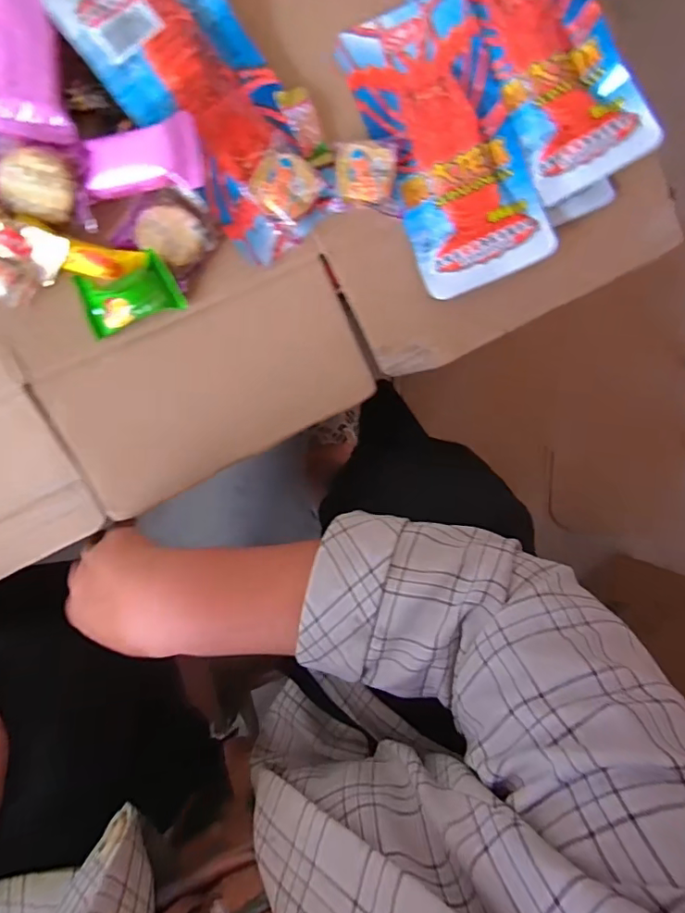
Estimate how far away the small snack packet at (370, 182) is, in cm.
37.8
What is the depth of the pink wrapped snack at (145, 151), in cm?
33.6
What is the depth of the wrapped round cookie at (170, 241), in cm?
35.4
